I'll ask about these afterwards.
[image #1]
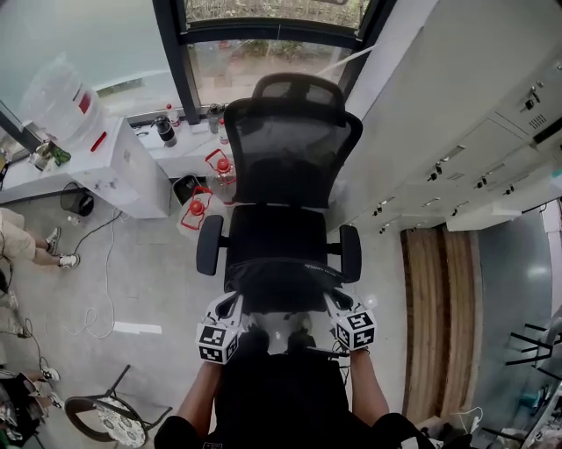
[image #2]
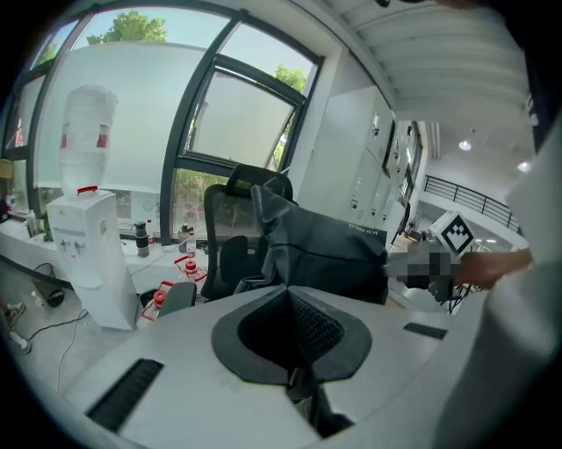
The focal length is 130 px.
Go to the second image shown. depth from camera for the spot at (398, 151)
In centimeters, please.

About 76.0 centimetres

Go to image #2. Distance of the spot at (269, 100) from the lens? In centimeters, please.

About 95.8 centimetres

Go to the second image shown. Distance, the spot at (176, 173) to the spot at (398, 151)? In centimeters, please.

About 170.2 centimetres

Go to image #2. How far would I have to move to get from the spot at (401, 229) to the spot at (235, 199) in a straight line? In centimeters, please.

About 338.5 centimetres

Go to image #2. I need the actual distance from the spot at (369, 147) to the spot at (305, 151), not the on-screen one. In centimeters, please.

About 50.6 centimetres

